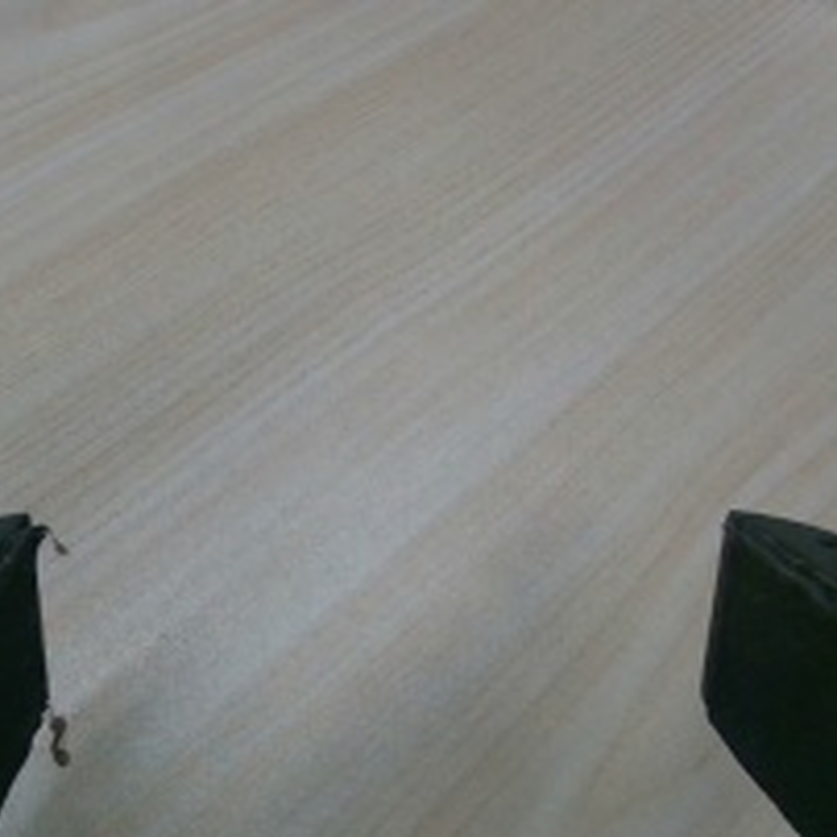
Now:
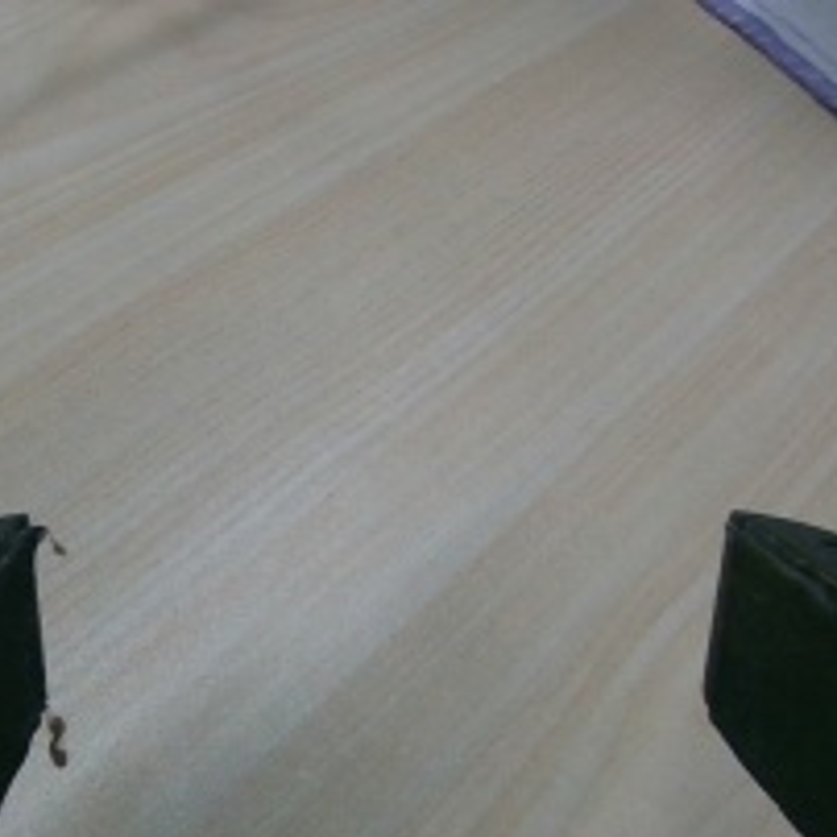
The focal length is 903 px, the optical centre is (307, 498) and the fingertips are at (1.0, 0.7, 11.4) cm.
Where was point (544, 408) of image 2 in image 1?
[619, 277]
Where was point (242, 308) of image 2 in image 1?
[302, 177]
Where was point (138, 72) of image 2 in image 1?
out of view
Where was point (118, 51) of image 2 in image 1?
out of view
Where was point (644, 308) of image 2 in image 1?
[724, 180]
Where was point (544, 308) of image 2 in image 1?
[618, 180]
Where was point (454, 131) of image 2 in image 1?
[519, 6]
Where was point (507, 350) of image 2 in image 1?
[578, 220]
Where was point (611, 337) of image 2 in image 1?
[689, 208]
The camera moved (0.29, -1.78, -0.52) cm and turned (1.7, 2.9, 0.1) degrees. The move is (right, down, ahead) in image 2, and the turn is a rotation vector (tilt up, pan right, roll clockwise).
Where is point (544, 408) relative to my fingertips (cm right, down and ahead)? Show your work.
Match in image 1: (619, 277)
Lens distortion: small
Without the rotation = (619, 277) rotated by (-1.7, -2.9, -0.1) degrees = (566, 308)
Disparity in y = 308 − 408 = -100 px
Pixels from centre = 308 − 498 = -190 px
Depth = (focal length × move down − pixels from centre × move ahead) ÷ disparity = (903 × (-1.78) − (-190) × (-0.52)) ÷ (-100) = (-1607.34 − 98.8) ÷ (-100) = -1706.14 ÷ (-100) = 17.1 cm
Right of the camera = (x − centre x) × depth ÷ focal length = (544 − 307) × 17.1 ÷ 903 = 4.5 cm
Down from the camera = (y − centre y) × depth ÷ focal length = (408 − 498) × 17.1 ÷ 903 = -1.7 cm
Offset = (right, down, depth) − fingertips = (4.5, -1.7, 17.1) − (1.0, 0.7, 11.4) = (3.5, -2.4, 5.7) cm
Would the fingertips close on that exact spot? no
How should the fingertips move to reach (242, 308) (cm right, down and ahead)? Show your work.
Match in image 1: (302, 177)
Lens distortion: small
Without the rotation = (302, 177) rotated by (-1.7, -2.9, -0.1) degrees = (256, 206)
Disparity in y = 206 − 308 = -102 px
Pixels from centre = 206 − 498 = -292 px
Depth = (focal length × move down − pixels from centre × move ahead) ÷ disparity = (903 × (-1.78) − (-292) × (-0.52)) ÷ (-102) = (-1607.34 − 151.84) ÷ (-102) = -1759.18 ÷ (-102) = 17.2 cm
Right of the camera = (x − centre x) × depth ÷ focal length = (242 − 307) × 17.2 ÷ 903 = -1.2 cm
Down from the camera = (y − centre y) × depth ÷ focal length = (308 − 498) × 17.2 ÷ 903 = -3.6 cm
Offset = (right, down, depth) − fingertips = (-1.2, -3.6, 17.2) − (1.0, 0.7, 11.4) = (-2.2, -4.3, 5.8) cm
Would the fingertips close on that exact spot? no
